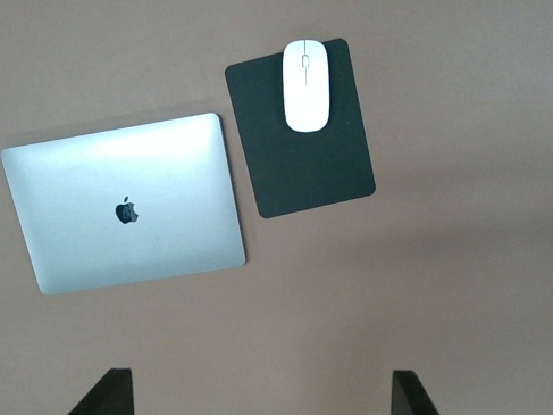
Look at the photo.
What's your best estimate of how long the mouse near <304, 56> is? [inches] Approximately 4.4 inches
